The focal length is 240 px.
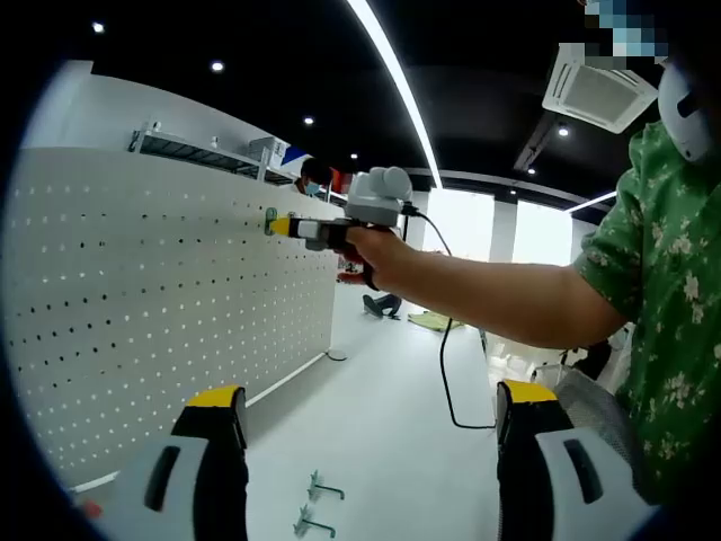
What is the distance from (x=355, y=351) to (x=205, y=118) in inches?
117.95

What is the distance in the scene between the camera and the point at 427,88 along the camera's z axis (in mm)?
2115

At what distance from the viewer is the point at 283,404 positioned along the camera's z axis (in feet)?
1.211

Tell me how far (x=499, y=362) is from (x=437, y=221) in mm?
3826

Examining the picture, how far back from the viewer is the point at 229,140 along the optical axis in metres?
2.265

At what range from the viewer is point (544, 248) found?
455.1 cm

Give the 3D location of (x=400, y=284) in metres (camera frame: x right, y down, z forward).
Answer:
(0.035, 0.008, 0.257)

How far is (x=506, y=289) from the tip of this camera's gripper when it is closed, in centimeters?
16.4

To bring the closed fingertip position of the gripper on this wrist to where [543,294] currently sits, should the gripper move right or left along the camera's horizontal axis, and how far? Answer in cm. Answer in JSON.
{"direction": "right", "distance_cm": 17.4}

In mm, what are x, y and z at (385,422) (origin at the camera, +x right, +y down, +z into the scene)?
(31, 254, 363)

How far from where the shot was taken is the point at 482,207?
5.059m

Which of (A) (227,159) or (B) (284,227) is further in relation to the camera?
(A) (227,159)

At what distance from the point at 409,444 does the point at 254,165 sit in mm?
2833

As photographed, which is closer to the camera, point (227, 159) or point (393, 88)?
point (227, 159)

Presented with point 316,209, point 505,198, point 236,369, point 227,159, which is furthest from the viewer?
point 505,198

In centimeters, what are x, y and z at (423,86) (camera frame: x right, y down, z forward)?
(65.0, -225.3, 209.2)

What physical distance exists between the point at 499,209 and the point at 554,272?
5.815m

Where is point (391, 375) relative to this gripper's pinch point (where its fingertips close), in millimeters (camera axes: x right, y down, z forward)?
(58, 182, 402)

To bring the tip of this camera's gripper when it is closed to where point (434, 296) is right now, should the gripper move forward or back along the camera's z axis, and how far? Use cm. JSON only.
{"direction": "forward", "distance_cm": 11.6}

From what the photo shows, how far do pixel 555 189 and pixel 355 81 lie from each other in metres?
4.557

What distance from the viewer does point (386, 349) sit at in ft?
2.181

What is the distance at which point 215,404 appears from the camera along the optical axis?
0.234ft

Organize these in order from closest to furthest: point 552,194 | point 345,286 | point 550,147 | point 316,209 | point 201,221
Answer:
point 201,221, point 316,209, point 345,286, point 550,147, point 552,194

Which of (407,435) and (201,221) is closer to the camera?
(201,221)

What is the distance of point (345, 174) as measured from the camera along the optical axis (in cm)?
482.3

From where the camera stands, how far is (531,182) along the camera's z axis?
3910 mm

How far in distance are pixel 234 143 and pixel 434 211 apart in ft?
14.884
